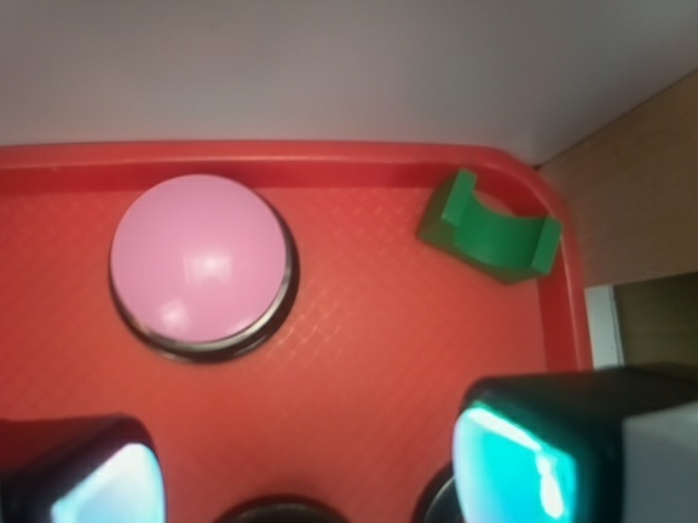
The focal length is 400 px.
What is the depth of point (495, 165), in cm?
19.9
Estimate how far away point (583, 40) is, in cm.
13.1
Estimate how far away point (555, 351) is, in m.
0.21
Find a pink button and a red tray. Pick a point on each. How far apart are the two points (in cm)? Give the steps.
Pink button: at (202, 259), depth: about 15.5 cm
Red tray: at (336, 414), depth: about 18.9 cm
Offset in the image plane: about 8.9 cm
Depth offset = 18.9 - 15.5 = 3.4 cm
Distance = sqrt(offset in the image plane^2 + depth offset^2) = sqrt(8.9^2 + 3.4^2) = 9.5 cm
